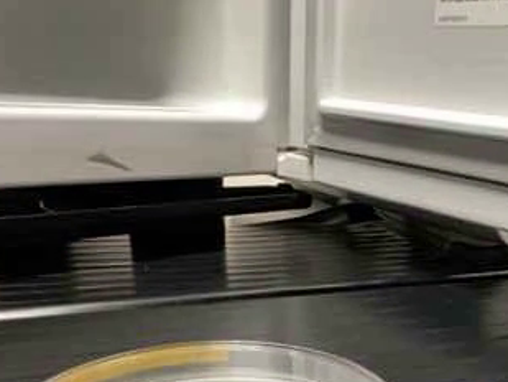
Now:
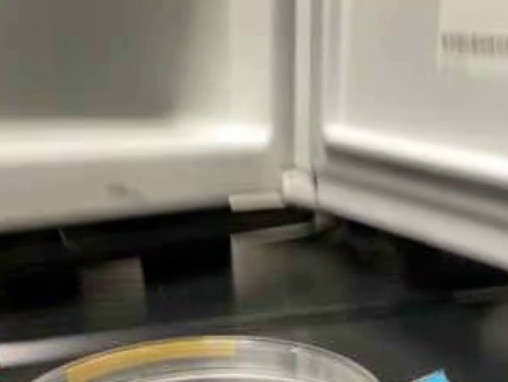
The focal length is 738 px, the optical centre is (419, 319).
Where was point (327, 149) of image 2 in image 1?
[323, 120]
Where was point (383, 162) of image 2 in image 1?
[380, 130]
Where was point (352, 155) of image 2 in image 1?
[348, 123]
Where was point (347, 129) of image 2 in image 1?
[343, 99]
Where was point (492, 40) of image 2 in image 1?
out of view
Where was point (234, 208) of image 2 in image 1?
[226, 184]
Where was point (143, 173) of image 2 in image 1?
[130, 144]
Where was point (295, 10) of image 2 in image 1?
out of view
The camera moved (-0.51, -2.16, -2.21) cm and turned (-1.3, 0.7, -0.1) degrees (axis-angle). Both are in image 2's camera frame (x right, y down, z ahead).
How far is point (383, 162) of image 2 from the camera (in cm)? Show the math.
Match in image 1: (380, 130)
Lens distortion: small
Without the rotation = (380, 130) rotated by (1.3, -0.7, 0.1) degrees = (371, 112)
Parallax in y = 112 - 162 = -50 px
Pixels from centre = 112 - 319 = -207 px
Depth = (focal length · move down - pixels from centre · move ahead) / parallax = (738 · (-2.16) - (-207) · (-2.21)) / (-50) = (-1594.08 - 457.47) / (-50) = -2051.55 / (-50) = 41.0 cm
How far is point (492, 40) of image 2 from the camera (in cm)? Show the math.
Match in image 1: out of view, so can't triangulate
Depth ≈ 33.8 cm
